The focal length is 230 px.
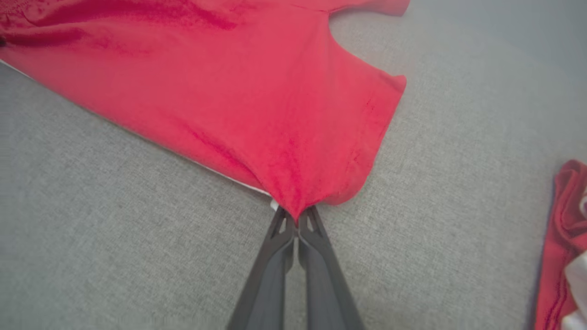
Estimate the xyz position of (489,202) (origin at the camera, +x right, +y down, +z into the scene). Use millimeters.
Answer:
(123, 12, 139)

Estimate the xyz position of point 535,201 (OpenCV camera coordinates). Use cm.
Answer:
(15.7, 1.2, 14.0)

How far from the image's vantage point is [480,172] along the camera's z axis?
14.5cm

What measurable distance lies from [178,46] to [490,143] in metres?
0.236

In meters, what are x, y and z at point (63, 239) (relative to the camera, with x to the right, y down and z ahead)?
(-0.137, 0.033, 0.128)

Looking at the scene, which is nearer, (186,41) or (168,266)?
(168,266)

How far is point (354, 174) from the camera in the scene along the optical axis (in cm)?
13.6

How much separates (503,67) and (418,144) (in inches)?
5.46

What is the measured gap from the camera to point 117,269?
0.399 ft

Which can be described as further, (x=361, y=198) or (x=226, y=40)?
(x=226, y=40)

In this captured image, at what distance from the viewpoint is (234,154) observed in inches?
5.23

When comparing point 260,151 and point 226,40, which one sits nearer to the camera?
point 260,151

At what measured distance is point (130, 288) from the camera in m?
0.118

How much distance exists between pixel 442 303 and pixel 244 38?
0.719 ft

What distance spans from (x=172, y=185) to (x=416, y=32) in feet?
0.820

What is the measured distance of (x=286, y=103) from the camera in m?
0.151

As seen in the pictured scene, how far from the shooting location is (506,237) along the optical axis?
0.435 feet

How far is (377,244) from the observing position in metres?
0.126

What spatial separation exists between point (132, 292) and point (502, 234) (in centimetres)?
21.5

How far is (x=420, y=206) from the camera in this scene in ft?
0.444

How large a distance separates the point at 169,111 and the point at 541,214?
249 millimetres
